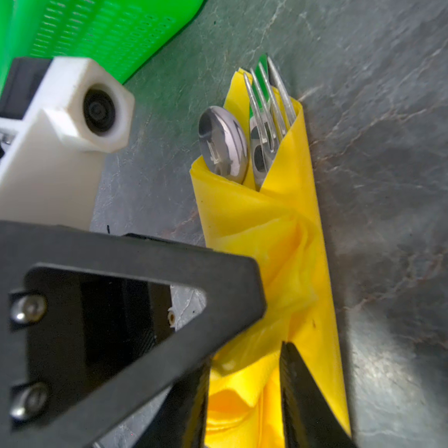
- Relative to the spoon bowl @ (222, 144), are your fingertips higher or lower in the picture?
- Lower.
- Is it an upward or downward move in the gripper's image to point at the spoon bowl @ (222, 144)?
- Up.
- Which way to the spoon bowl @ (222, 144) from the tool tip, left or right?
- Left.
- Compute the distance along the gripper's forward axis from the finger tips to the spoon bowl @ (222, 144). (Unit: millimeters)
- 84 mm.
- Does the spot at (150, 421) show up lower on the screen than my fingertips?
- Yes.
